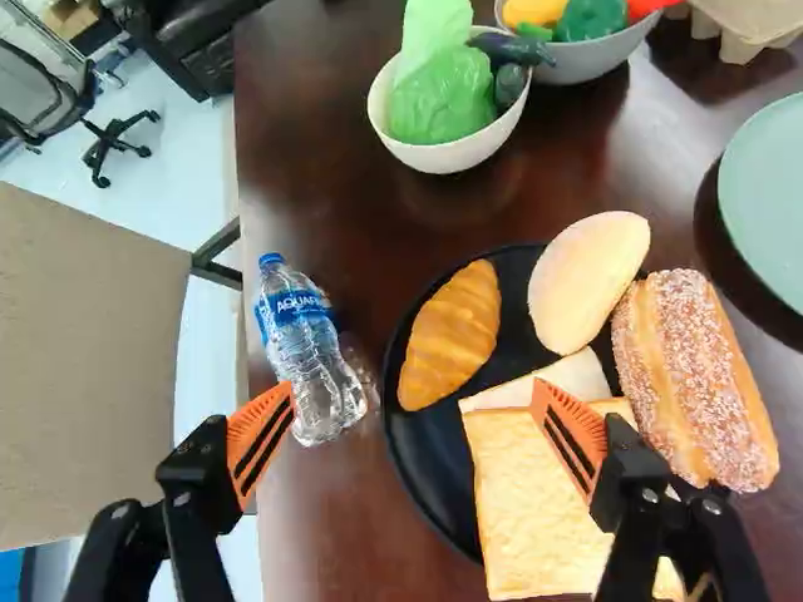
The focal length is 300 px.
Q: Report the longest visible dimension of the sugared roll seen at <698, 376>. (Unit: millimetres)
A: ~131 mm.
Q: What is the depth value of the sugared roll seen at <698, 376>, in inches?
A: ~6.5 in.
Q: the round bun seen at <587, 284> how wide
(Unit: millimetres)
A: ~60 mm.
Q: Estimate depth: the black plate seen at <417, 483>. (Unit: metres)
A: ~0.235 m.
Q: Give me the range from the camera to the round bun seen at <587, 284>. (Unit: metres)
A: ~0.206 m.
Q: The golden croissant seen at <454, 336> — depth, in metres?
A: ~0.231 m.
